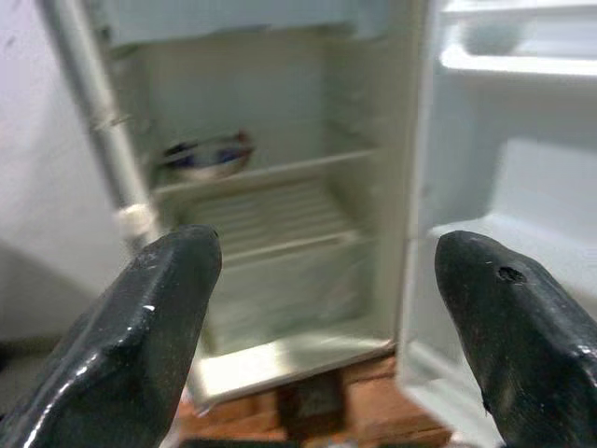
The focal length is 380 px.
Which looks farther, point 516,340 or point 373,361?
point 373,361

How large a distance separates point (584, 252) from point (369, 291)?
46.0 centimetres

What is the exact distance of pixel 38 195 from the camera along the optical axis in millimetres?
889

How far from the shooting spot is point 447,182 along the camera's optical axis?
45.4cm

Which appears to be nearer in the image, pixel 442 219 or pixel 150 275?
pixel 150 275

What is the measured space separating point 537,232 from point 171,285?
465mm

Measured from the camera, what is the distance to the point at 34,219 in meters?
0.914

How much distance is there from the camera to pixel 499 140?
0.437 meters

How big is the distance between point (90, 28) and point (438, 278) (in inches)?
19.44

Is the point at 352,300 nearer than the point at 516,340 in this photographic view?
No

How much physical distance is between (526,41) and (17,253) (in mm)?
1139

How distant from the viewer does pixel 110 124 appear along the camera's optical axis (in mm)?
448

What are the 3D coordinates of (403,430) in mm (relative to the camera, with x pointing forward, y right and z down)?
(721, 198, 403)

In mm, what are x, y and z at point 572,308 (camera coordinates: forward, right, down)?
(64, 47, 15)

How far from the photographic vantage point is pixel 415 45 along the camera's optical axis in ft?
1.604

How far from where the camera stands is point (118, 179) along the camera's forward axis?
1.547 ft

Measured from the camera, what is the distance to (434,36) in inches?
14.65
